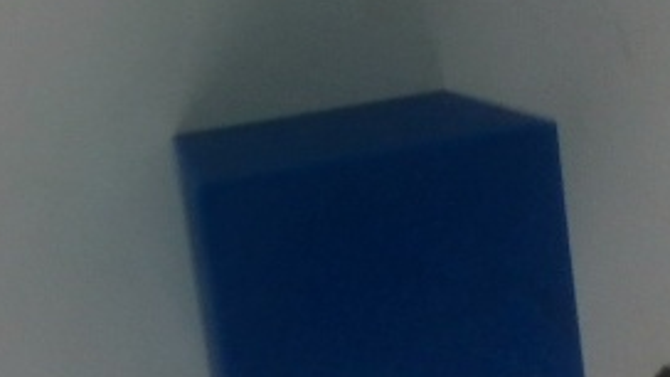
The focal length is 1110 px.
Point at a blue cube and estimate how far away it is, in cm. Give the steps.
Position in the image: (385, 311)
Opposite edges: (208, 337), (573, 277)
Size in pixels = sqrt((573 - 208)^2 + (337 - 277)^2) = 370 px
Physical size: about 5.1 cm
Depth = focal length * physical size / size in pixels = 1110 * 5.1 / 370 = 15.3 cm
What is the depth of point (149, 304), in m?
0.197
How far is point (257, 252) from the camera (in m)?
0.145
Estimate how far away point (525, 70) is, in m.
0.198
